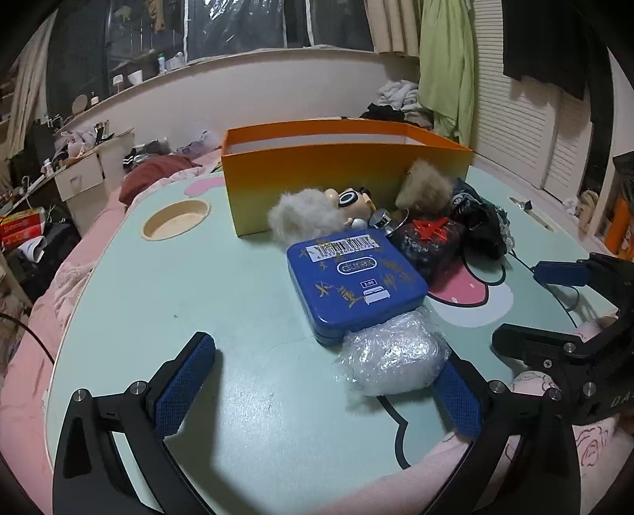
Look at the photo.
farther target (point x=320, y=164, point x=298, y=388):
Point x=320, y=164.
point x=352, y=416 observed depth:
0.09 meters.
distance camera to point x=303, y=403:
0.10 meters.
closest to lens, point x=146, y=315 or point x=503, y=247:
Point x=146, y=315.
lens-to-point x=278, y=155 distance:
0.16 meters.
